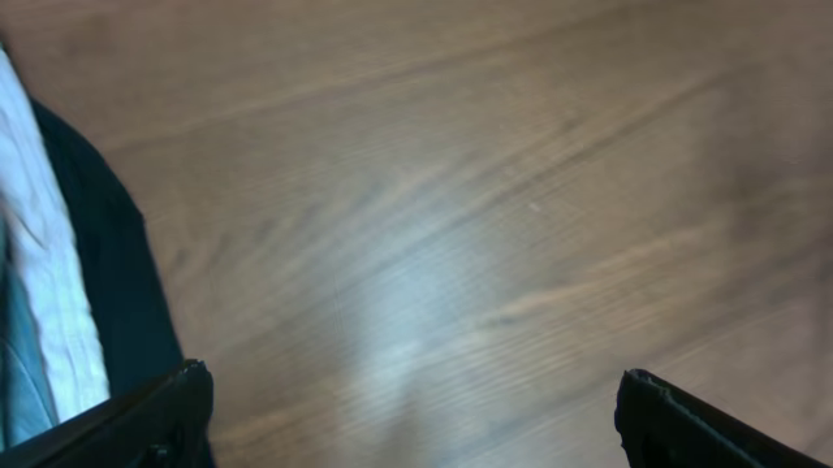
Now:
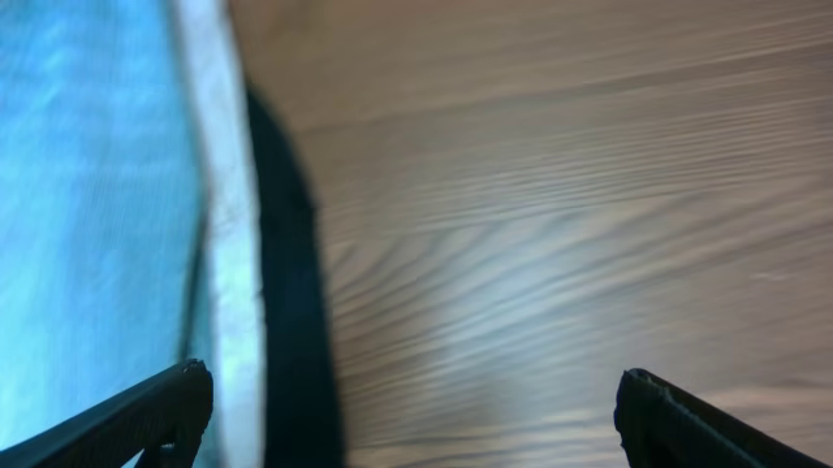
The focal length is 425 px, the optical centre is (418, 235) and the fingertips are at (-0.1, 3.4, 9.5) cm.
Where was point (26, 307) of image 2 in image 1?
out of view
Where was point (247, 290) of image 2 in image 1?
[76, 308]
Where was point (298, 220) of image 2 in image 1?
[128, 234]
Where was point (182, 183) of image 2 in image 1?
out of view
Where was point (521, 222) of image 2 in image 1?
[337, 201]
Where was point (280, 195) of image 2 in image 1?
[95, 214]
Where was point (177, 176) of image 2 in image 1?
out of view
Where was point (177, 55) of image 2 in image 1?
out of view
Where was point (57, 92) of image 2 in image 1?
out of view
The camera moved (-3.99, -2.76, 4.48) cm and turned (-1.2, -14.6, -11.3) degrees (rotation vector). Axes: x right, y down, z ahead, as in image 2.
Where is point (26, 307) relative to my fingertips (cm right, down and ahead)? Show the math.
Same point in image 1: out of view, so can't triangulate
Depth ~ 20.3 cm
Right of the camera ~ -19.0 cm
Down from the camera ~ 3.5 cm
From the fingertips = (right, down, depth) - fingertips = (-19.0, 3.5, 20.3) - (-0.1, 3.4, 9.5) = (-18.9, 0.1, 10.8) cm
Between the fingers? no
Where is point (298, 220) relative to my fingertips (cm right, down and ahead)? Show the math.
Same point in image 1: (128, 234)
Lens distortion: small
Without the rotation = (128, 234) rotated by (1.2, 14.6, 11.3) degrees = (271, 186)
Parallax in y = 186 - 220 = -34 px
Pixels from centre = 186 - 235 = -49 px
Depth = (focal length * move down - pixels from centre * move ahead) / parallax = (425 * (-2.76) - (-49) * 4.48) / (-34) = (-1173 - (-219.52)) / (-34) = -953.48 / (-34) = 28.0 cm
Right of the camera = (x - centre x) * depth / focal length = (298 - 418) * 28.0 / 425 = -7.9 cm
Down from the camera = (y - centre y) * depth / focal length = (220 - 235) * 28.0 / 425 = -1.0 cm
From the fingertips = (right, down, depth) - fingertips = (-7.9, -1.0, 28.0) - (-0.1, 3.4, 9.5) = (-7.8, -4.4, 18.5) cm
Between the fingers? no
